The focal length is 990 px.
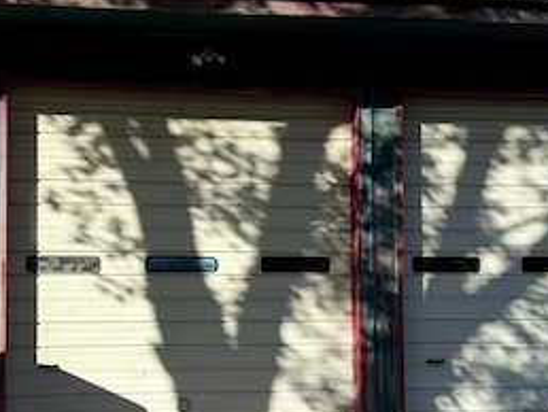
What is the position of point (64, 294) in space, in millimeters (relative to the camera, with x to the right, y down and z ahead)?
(-1747, 736, 8099)

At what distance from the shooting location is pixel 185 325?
8357mm

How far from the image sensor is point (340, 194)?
8.79 metres

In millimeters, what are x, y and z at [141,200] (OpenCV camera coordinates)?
(-1134, -46, 8343)

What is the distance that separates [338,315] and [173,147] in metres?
2.06

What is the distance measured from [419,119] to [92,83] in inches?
115

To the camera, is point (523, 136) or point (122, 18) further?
point (523, 136)

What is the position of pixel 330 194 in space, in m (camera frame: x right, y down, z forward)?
(0.48, -0.10, 8.76)

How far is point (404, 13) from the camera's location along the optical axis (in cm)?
783

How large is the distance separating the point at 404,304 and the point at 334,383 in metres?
0.92

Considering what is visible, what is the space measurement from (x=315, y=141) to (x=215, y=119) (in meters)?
0.90

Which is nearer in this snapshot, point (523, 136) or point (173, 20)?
point (173, 20)

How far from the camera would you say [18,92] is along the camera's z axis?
8.04 meters

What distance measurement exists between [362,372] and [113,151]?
9.29 ft

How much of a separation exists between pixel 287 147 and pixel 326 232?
81cm

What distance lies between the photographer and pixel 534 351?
9119 mm

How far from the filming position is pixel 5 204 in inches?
308

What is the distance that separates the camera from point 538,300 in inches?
361

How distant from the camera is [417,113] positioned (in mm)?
8933

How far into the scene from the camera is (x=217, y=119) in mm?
8557
